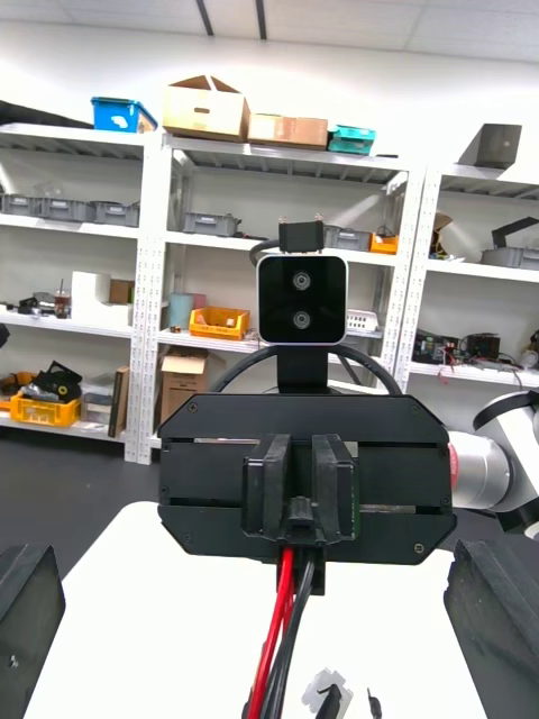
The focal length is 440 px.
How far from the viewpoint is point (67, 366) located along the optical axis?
293.6cm

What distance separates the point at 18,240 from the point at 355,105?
7.649ft

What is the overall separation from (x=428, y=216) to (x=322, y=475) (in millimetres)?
2491

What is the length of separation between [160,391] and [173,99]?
1.579 m

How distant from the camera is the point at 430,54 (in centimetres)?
259.5

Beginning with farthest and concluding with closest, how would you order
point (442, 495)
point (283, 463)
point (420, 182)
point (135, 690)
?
point (420, 182) > point (135, 690) > point (442, 495) > point (283, 463)

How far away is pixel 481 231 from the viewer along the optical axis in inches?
105.39

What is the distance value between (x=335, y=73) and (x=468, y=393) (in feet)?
7.052

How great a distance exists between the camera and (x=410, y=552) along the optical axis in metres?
0.177

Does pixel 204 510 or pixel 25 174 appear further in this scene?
pixel 25 174

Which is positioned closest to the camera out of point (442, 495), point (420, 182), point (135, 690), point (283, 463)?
point (283, 463)

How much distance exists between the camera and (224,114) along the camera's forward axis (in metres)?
2.192

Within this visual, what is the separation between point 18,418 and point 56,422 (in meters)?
0.254

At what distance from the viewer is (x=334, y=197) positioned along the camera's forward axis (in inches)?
108.32

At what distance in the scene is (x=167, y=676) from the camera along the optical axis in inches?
22.19

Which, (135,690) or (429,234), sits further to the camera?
(429,234)

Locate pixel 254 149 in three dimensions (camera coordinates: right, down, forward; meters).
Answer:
(-0.061, -1.099, 2.316)

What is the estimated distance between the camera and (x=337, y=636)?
0.663 meters

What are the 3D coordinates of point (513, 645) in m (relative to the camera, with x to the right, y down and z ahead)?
(0.045, 0.052, 0.079)

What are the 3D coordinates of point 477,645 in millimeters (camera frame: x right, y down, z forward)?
(45, 61, 92)

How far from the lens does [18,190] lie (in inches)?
115.31

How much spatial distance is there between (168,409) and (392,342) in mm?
1342

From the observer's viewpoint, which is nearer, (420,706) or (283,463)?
(283,463)
